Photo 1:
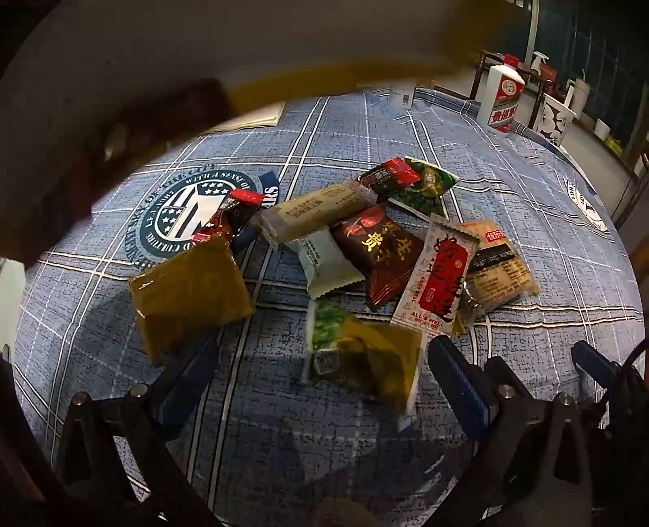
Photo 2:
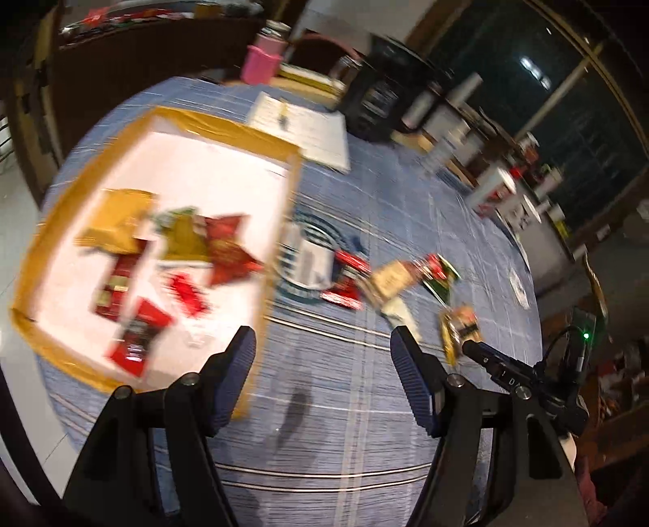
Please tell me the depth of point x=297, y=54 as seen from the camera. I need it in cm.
Somewhere near 130 centimetres.

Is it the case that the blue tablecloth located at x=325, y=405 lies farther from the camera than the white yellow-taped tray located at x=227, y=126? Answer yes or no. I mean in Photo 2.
No

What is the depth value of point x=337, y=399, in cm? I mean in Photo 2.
I'd say 21 centimetres.

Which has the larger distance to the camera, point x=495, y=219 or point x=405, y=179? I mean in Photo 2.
The farther one is point x=495, y=219.

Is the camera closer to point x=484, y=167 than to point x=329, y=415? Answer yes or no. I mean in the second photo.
No

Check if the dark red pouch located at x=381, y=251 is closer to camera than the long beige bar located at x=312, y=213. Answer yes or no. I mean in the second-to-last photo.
Yes

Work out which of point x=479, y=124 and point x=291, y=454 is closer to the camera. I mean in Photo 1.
Point x=291, y=454, I think.

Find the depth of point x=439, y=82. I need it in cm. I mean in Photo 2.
Maybe 38 centimetres.

